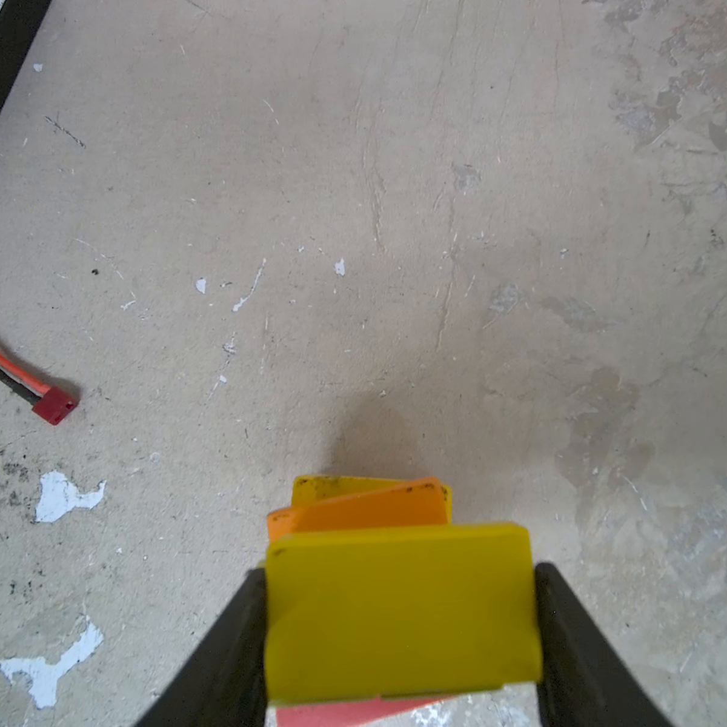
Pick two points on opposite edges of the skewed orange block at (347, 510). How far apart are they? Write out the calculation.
Actual size: about 5.8 cm
Edges: (268, 519), (445, 500)
Size in pixels = sqrt((445 - 268)^2 + (519 - 500)^2) = 178 px
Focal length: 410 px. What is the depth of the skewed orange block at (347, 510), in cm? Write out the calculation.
Depth = focal length * actual size / size in pixels = 410 * 5.8 / 178 = 13.4 cm
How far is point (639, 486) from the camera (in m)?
0.20
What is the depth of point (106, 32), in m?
0.24
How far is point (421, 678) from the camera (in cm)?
8.4
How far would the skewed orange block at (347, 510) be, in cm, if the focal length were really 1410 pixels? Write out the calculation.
Depth = focal length * actual size / size in pixels = 1410 * 5.8 / 178 = 45.9 cm
